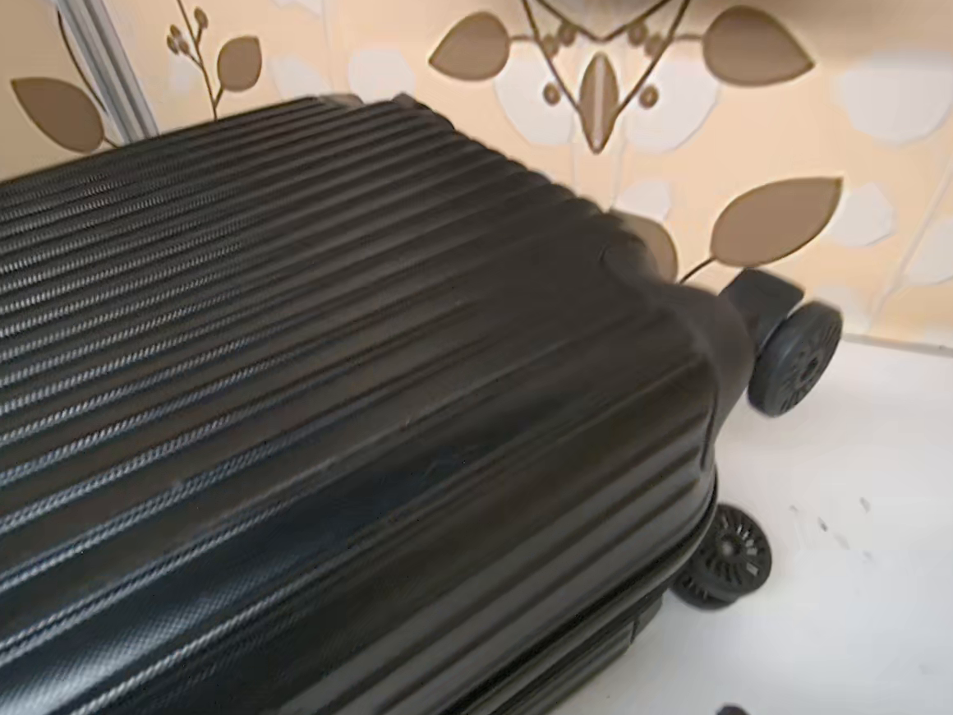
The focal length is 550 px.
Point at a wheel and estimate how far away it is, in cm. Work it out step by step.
Position in the image: (727, 569)
Edge pixels: (703, 608), (755, 521)
Size in pixels = √((755 - 703)² + (608 - 521)²) = 101 px
True size ≈ 6.3 cm
Depth = focal length · true size / size in pixels = 550 · 6.3 / 101 = 34.3 cm
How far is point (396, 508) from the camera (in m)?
0.164
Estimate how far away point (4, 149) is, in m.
0.627
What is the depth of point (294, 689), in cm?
16.0
